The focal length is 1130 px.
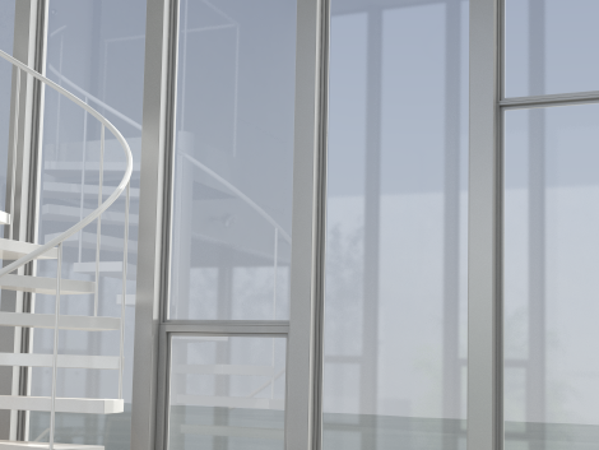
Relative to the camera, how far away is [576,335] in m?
5.46

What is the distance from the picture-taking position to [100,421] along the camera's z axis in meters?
6.29

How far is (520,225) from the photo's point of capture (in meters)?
5.62

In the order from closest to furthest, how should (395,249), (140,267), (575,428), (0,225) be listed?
1. (575,428)
2. (395,249)
3. (140,267)
4. (0,225)

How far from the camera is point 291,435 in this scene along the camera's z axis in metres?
5.76

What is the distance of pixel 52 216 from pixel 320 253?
1.70m

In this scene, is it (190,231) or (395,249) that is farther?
(190,231)

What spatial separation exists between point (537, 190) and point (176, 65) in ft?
7.02

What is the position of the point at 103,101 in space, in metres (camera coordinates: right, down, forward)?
(-1.14, -0.73, 6.57)

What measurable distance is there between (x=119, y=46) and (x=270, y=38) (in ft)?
3.15

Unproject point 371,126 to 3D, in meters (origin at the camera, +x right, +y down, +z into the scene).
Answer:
(0.37, -0.51, 5.96)

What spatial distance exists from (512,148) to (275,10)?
1520mm

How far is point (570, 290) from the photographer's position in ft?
18.0

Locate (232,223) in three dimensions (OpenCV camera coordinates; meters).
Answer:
(-0.37, -0.01, 6.17)

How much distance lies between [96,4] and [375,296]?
2.46 metres

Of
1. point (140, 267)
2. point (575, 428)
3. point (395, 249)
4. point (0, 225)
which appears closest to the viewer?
point (575, 428)

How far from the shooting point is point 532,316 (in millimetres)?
5539

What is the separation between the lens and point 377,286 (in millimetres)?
5826

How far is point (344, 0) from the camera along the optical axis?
611 cm

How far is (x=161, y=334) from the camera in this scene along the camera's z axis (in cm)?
619

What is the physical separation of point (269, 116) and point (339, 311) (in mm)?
1136

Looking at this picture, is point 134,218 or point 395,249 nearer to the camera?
point 395,249
